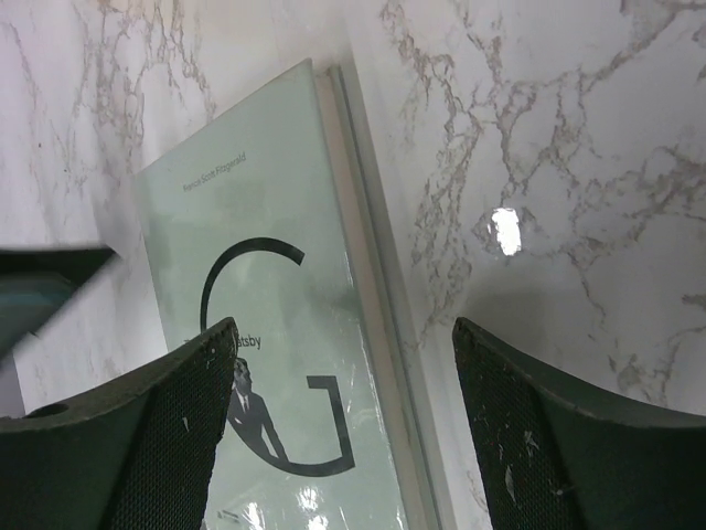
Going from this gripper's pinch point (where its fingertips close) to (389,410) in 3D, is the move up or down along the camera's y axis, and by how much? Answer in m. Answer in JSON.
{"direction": "down", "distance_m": 0.032}

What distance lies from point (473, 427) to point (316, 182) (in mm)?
97

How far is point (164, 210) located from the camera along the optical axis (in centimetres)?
23.0

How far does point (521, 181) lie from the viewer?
0.433 feet

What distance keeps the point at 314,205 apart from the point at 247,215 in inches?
1.56

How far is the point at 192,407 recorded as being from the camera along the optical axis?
10.4cm

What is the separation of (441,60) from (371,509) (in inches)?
6.47

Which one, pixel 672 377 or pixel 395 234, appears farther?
pixel 395 234

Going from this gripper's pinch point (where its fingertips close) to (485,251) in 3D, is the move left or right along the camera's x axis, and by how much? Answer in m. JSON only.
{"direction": "right", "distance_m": 0.046}

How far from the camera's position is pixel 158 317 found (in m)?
0.29

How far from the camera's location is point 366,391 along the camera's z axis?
0.16 meters

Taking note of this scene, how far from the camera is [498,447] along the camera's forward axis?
106mm

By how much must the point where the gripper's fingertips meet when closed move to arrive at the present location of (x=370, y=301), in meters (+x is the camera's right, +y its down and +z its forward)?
(0.009, -0.007, 0.011)

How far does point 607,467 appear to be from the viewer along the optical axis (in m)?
0.06

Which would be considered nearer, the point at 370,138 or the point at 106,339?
the point at 370,138

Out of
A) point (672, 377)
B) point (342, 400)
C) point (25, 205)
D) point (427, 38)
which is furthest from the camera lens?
point (25, 205)

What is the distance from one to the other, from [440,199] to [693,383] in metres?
0.09

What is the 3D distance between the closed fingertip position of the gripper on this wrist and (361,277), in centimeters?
2.0

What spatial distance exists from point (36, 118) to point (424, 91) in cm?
40.6

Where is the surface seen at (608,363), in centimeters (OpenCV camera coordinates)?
(7.4, 2.8, 12.3)

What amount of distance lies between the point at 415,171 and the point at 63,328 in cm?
42.3

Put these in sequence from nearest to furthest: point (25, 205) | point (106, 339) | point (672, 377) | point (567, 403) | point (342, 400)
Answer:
point (567, 403), point (672, 377), point (342, 400), point (106, 339), point (25, 205)

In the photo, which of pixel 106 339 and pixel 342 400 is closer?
pixel 342 400

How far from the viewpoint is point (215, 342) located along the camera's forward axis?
4.81 inches

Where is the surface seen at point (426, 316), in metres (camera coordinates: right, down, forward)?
(0.028, 0.019, 0.160)

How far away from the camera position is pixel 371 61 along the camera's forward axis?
0.16m

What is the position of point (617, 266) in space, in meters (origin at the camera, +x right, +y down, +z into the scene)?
(0.074, 0.000, 0.119)
